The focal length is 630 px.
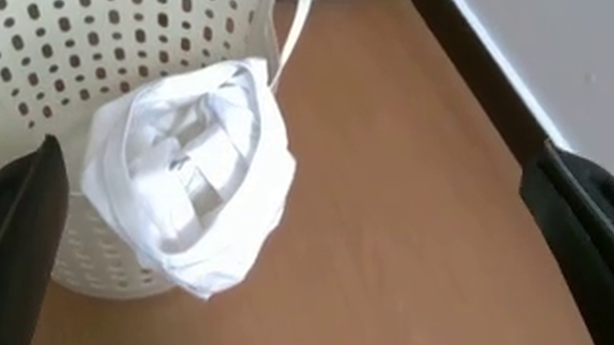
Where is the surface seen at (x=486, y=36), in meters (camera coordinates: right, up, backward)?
(0.296, 0.227, -1.089)

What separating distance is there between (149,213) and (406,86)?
2.293 feet

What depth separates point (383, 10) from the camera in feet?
4.087

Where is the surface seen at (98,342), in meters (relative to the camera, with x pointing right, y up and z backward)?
(-0.271, -0.221, -0.798)

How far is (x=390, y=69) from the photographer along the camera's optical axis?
1149mm

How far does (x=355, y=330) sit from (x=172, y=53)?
461mm

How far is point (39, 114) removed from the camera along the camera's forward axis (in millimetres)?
889

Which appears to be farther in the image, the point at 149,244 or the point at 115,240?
the point at 115,240

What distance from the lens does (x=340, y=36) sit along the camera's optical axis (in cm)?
119.1

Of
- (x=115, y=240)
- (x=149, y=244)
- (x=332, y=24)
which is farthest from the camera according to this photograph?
(x=332, y=24)

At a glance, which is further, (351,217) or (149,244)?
(351,217)

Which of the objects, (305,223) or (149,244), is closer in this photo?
(149,244)

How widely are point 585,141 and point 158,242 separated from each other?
0.673 m

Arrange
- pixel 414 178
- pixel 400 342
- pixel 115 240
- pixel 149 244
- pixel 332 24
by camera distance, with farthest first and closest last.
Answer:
pixel 332 24 → pixel 414 178 → pixel 400 342 → pixel 115 240 → pixel 149 244

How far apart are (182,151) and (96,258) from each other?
0.187 metres

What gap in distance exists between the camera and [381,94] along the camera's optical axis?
1.110 meters

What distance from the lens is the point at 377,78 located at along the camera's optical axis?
1.132m

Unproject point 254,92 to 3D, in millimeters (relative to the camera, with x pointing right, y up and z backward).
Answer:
(-48, 73, -576)

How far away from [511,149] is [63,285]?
2.378 ft

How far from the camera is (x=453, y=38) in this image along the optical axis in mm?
1162

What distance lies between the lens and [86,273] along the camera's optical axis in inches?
28.45

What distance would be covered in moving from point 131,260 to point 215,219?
0.219m

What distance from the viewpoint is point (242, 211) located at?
527mm
